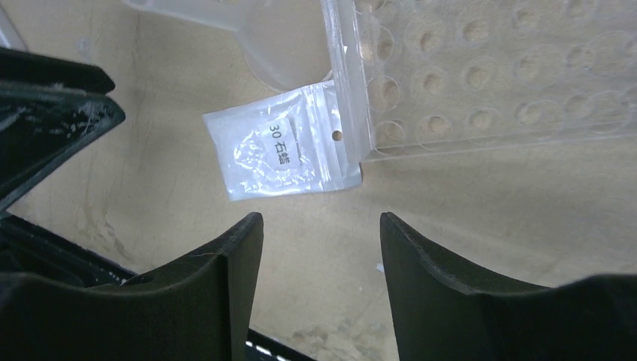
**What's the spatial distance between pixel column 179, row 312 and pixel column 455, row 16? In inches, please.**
6.1 inches.

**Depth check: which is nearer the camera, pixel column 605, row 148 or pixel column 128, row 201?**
Pixel column 605, row 148.

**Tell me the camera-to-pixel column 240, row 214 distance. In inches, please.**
8.8 inches.

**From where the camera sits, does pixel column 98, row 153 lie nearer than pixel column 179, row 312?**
No.

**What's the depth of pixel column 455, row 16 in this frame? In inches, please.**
5.7 inches.

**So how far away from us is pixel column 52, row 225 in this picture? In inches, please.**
12.3 inches.

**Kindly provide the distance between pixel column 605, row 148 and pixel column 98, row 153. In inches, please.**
12.8 inches.

